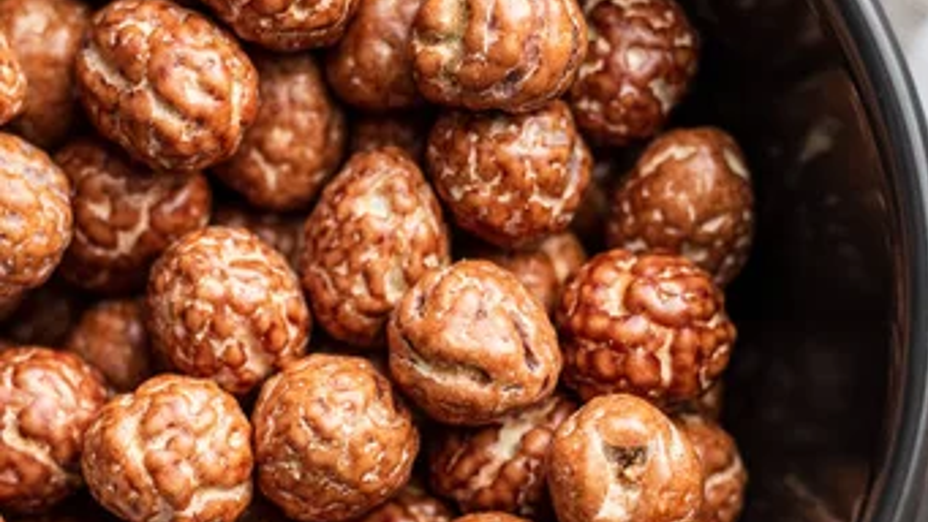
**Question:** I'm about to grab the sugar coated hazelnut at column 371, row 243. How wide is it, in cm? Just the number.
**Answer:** 1.4

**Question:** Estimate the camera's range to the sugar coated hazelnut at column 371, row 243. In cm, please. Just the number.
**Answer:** 27.2

